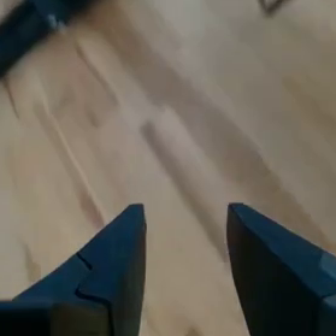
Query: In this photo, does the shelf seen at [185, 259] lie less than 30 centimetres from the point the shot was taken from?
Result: no
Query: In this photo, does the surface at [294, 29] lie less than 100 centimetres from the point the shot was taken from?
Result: yes
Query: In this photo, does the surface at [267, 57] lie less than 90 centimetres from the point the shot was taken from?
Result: yes
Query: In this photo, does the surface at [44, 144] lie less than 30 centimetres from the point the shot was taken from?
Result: no
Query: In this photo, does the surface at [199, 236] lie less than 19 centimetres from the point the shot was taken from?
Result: no
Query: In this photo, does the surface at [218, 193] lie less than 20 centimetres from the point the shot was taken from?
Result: no
